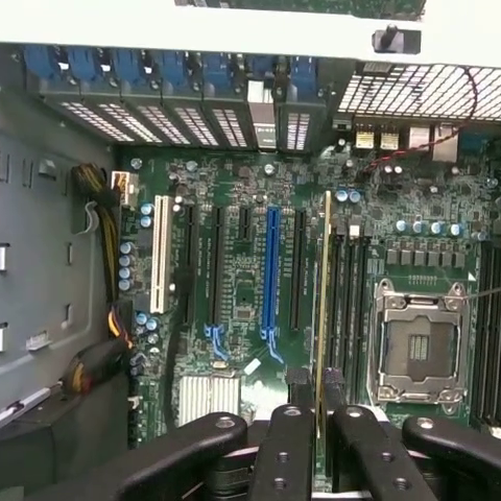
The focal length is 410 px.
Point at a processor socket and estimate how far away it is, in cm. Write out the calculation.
Location: (418, 360)
Endpoints: (416, 403), (420, 293)
Span in the image = sqrt((420 - 416)^2 + (403 - 293)^2) = 110 px
Real span: about 8.5 cm
Distance = focal length * real span / span in the image = 410 * 8.5 / 110 = 31.7 cm
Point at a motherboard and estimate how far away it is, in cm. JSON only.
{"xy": [266, 263], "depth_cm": 30.4}
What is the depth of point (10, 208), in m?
0.198
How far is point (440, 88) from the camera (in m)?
0.223
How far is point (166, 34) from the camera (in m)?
0.160
